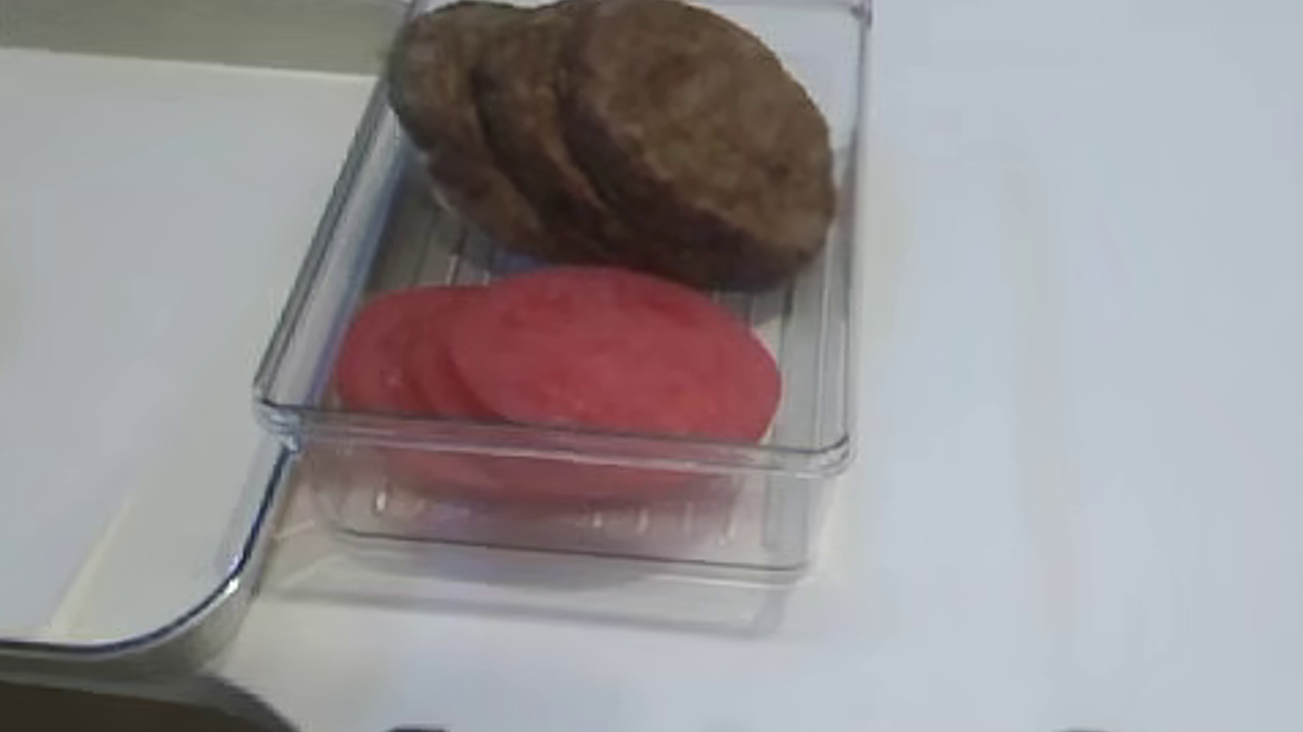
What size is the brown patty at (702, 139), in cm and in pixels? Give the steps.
Physical size ≈ 8.8 cm
Endpoints: (582, 19), (816, 253)
Size in pixels = sqrt((816 - 582)^2 + (253 - 19)^2) = 331 px
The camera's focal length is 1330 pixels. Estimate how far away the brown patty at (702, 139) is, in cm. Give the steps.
Distance = focal length * physical size / size in pixels = 1330 * 8.8 / 331 = 35.4 cm
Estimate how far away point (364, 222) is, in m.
0.35
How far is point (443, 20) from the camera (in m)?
0.35
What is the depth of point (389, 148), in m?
0.36
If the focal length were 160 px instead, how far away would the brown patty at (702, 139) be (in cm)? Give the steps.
Distance = focal length * physical size / size in pixels = 160 * 8.8 / 331 = 4.3 cm
